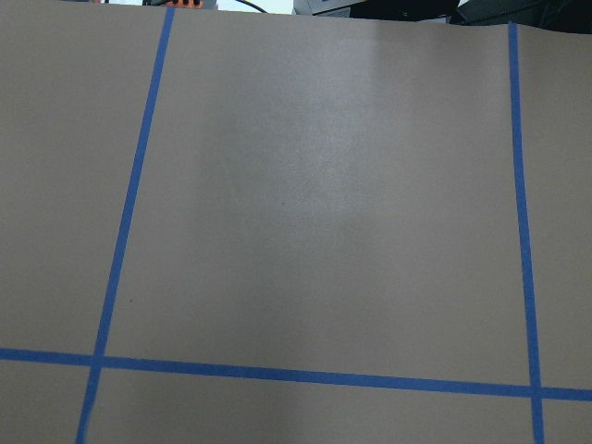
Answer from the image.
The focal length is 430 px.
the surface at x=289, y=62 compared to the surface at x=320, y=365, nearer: the surface at x=320, y=365
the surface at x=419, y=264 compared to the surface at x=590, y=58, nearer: the surface at x=419, y=264
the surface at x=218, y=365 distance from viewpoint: 0.388 m
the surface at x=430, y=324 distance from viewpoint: 0.400 m
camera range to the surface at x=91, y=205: 0.429 m
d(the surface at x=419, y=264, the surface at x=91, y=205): 0.332 m
